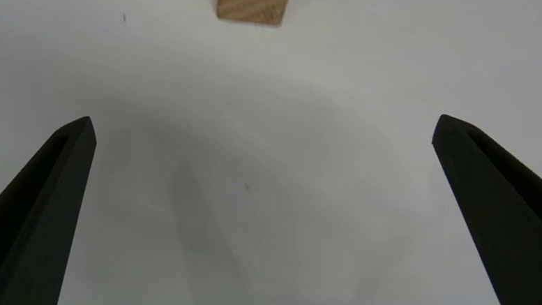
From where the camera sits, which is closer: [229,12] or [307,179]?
[229,12]

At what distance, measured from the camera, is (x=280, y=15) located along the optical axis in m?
0.169

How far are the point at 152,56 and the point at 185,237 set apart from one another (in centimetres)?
7.3

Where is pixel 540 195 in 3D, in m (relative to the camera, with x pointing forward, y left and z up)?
(0.094, -0.054, -0.009)

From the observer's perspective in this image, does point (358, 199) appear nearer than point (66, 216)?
No

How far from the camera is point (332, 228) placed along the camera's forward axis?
19.2 cm

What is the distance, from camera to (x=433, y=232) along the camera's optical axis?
20.1 cm

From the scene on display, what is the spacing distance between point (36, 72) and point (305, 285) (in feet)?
0.452

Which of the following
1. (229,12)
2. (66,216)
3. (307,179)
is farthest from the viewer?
(307,179)

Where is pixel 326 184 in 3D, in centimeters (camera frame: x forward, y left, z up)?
(18.9, -2.3, -1.3)

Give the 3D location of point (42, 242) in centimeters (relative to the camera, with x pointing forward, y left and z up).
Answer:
(8.2, 4.3, -1.7)

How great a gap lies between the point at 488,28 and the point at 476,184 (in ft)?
0.355

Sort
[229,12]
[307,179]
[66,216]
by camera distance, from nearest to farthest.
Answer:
1. [66,216]
2. [229,12]
3. [307,179]

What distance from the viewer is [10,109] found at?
0.161 meters

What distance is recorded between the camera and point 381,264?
0.199m

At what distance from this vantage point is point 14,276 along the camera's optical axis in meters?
0.070

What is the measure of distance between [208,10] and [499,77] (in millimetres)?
123

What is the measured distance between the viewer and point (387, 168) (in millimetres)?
192

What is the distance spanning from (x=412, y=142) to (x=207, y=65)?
90 mm

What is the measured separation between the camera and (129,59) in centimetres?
16.6

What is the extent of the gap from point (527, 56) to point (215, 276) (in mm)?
159

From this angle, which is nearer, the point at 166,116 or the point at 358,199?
the point at 166,116

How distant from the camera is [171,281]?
0.184 m
